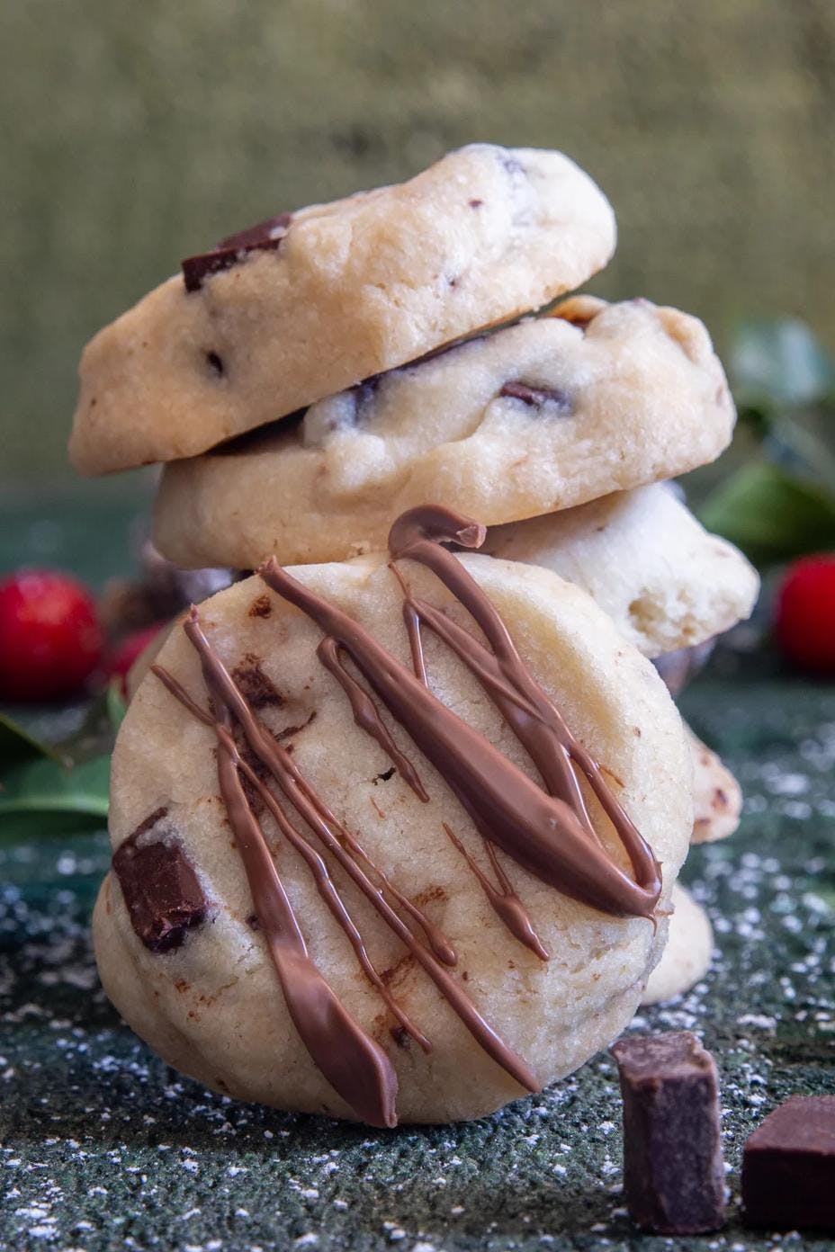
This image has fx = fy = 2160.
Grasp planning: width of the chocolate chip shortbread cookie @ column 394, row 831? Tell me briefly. Just about 6.1 centimeters.
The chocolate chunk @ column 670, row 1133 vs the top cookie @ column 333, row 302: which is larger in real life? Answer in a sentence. The top cookie is the larger one.
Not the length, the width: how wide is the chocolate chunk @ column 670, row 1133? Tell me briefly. Probably around 0.8 centimeters.
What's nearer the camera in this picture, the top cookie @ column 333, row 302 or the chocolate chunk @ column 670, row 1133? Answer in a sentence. The chocolate chunk sits closer.
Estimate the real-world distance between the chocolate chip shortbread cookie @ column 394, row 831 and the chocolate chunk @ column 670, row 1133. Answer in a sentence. I get 4.1 centimeters.
